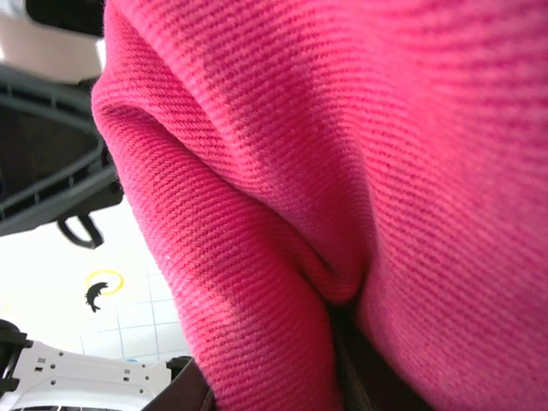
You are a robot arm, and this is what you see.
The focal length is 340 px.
In this image, the depth of the surface at (163, 218) is roughly 7 cm.
The z-distance from the camera to the surface at (108, 203) is 18 cm.
From the surface at (491, 241) to the surface at (296, 312) it is 4 cm.
Going straight from the surface at (163, 218) to the surface at (76, 254) covers 79 cm.
Of the surface at (491, 241) and the surface at (284, 258), the one nearer the lens is the surface at (491, 241).
Given the surface at (76, 254) and the surface at (51, 390), the farther one from the lens is the surface at (76, 254).
From the viewpoint of this photo, the surface at (296, 312) is 7 cm away.
